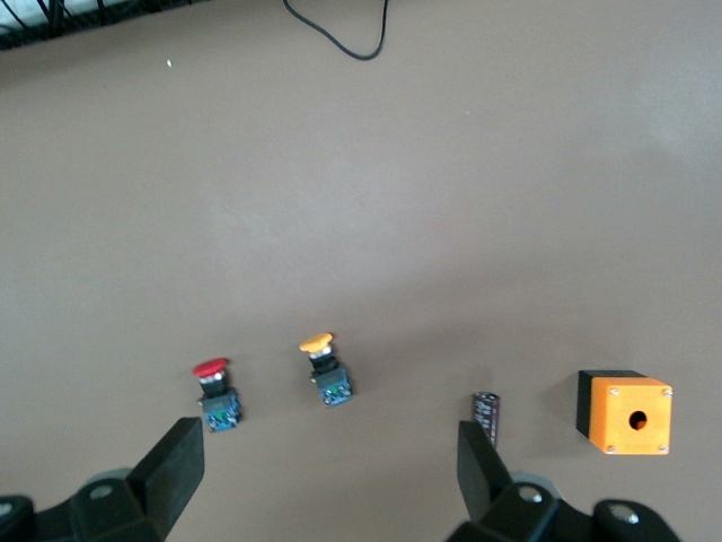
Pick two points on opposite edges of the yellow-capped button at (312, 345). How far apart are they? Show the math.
Real size ≈ 3.9 cm
Endpoints: (301, 350), (332, 337)
Size in pixels = sqrt((332 - 301)^2 + (350 - 337)^2) = 34 px
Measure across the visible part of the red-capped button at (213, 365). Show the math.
Real size ≈ 3.9 cm
Endpoints: (194, 374), (227, 360)
Size in pixels = sqrt((227 - 194)^2 + (374 - 360)^2) = 36 px
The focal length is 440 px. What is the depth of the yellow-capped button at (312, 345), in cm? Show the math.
Depth = focal length * real size / size in pixels = 440 * 3.9 / 34 = 50.5 cm
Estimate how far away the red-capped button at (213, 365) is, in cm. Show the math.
Depth = focal length * real size / size in pixels = 440 * 3.9 / 36 = 47.7 cm
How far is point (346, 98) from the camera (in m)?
0.510
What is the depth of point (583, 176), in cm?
52.2
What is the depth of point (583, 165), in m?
0.521
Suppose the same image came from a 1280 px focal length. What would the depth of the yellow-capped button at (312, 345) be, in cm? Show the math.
Depth = focal length * real size / size in pixels = 1280 * 3.9 / 34 = 146.8 cm
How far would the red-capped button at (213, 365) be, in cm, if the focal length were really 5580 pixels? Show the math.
Depth = focal length * real size / size in pixels = 5580 * 3.9 / 36 = 604.5 cm
